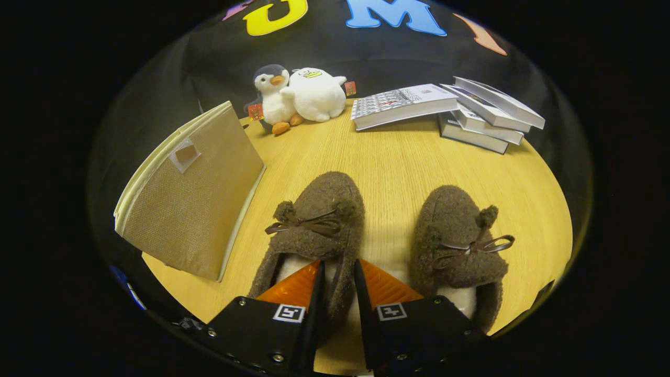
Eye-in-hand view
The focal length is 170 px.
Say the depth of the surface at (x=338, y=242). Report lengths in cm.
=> 14.3cm from the camera.
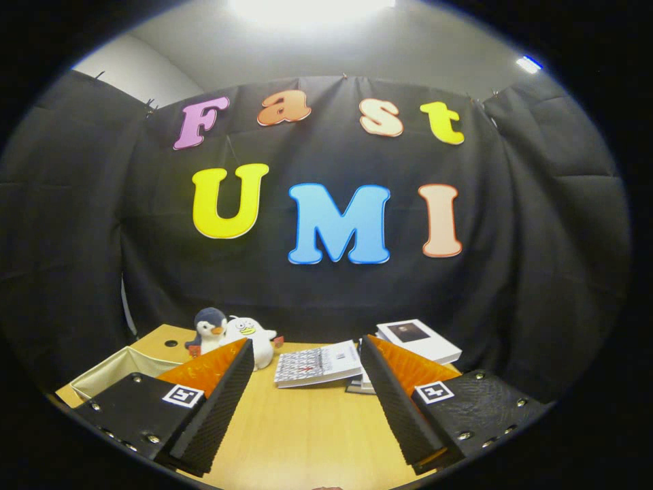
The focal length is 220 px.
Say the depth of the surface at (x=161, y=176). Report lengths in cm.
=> 75.5cm from the camera.
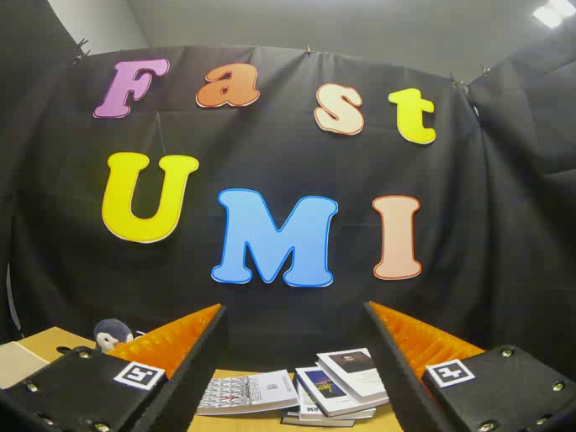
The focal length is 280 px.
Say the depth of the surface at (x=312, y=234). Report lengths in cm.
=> 78.4cm from the camera.
